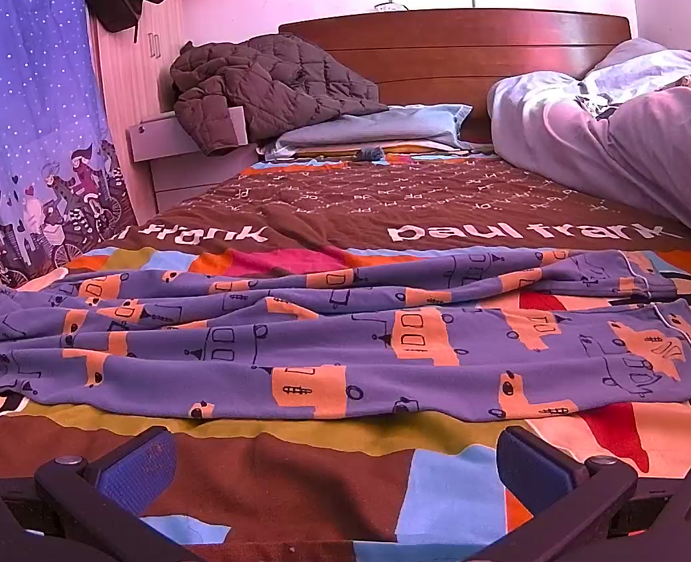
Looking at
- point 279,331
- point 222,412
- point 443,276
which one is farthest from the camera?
point 443,276

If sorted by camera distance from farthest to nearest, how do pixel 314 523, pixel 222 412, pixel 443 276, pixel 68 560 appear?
pixel 443 276, pixel 222 412, pixel 314 523, pixel 68 560

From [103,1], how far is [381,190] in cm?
111.8

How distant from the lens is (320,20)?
1849 millimetres

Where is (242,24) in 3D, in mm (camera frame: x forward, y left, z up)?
(1960, 448, 1138)

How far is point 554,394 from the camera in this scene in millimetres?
275

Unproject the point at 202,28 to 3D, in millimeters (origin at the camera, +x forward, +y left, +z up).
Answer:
(1990, 644, 1155)

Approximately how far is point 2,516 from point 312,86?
1.81 meters

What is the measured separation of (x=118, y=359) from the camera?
310mm

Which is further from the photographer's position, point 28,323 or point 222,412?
point 28,323

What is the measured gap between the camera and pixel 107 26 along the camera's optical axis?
1361 mm

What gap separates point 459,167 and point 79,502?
124.8cm

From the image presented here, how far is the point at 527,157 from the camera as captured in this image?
1.09m

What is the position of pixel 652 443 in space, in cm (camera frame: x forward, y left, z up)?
(22.1, -16.7, -8.5)

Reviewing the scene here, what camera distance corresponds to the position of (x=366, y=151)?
1499mm

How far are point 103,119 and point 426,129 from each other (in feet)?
3.27

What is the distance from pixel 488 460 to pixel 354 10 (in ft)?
6.81

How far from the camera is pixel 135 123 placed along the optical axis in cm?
161.7

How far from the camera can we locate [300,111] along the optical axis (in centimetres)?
156.8

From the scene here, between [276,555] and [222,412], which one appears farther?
[222,412]

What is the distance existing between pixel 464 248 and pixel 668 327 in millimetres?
279

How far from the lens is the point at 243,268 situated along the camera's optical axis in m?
0.58

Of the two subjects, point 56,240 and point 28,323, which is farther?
point 56,240
